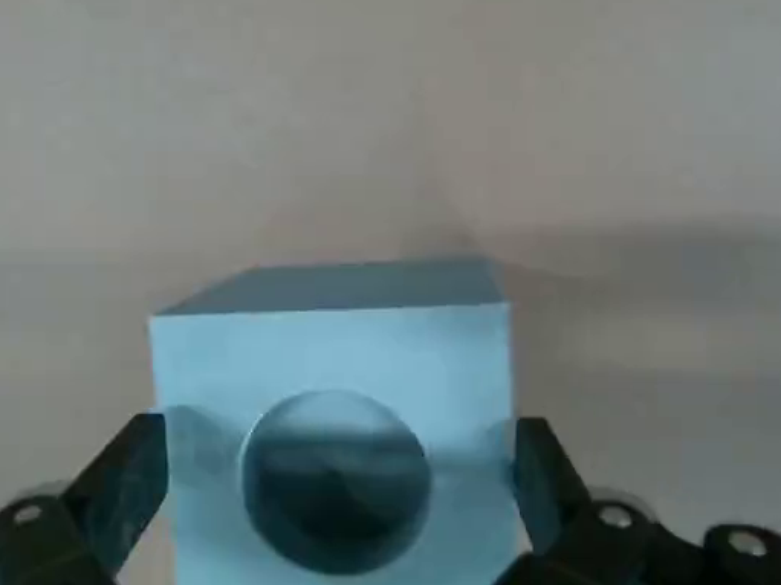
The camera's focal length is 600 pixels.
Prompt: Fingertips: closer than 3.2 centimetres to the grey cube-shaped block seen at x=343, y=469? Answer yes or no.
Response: Yes.

